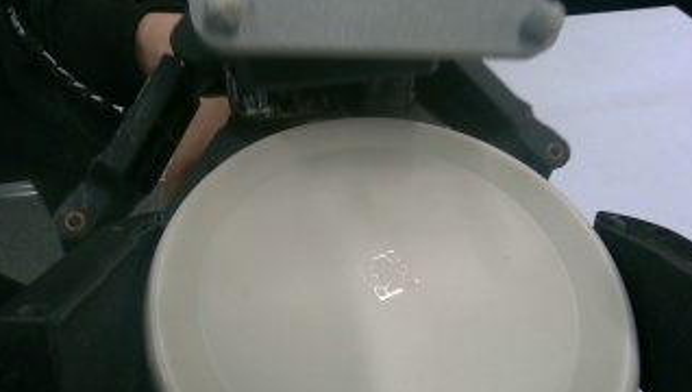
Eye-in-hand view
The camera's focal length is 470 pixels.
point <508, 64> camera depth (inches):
17.0
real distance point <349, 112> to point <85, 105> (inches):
7.0
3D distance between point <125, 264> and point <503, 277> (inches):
2.5
